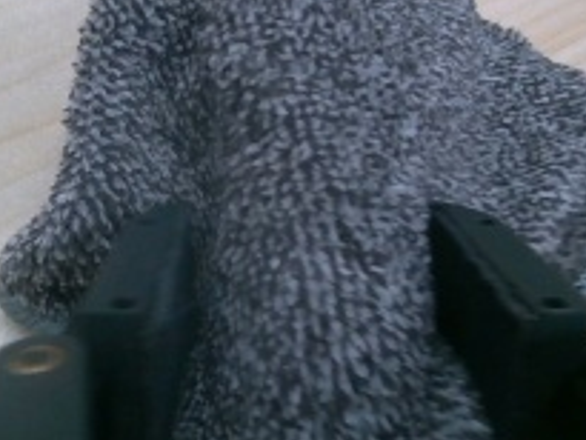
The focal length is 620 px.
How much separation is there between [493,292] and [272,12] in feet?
0.164

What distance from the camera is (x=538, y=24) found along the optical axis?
18.4 cm

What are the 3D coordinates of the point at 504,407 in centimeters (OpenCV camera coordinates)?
(2.4, 2.1, 7.3)

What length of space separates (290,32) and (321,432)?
0.181 ft

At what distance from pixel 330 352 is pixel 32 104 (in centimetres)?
9.2

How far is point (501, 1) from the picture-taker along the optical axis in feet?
0.601

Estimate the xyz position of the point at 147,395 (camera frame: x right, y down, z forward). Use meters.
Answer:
(-0.016, 0.019, 0.068)

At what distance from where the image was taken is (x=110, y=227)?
0.093 m

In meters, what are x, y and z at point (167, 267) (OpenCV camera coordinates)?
(-0.016, 0.006, 0.077)

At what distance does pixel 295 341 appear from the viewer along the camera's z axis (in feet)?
0.242

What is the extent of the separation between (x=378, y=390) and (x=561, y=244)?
0.200 feet

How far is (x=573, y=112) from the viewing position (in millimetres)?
126

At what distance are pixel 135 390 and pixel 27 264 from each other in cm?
3.5

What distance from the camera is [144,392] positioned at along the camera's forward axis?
0.068m

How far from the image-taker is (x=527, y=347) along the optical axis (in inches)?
2.76

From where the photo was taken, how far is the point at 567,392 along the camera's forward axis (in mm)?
73

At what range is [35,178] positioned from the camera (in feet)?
0.405
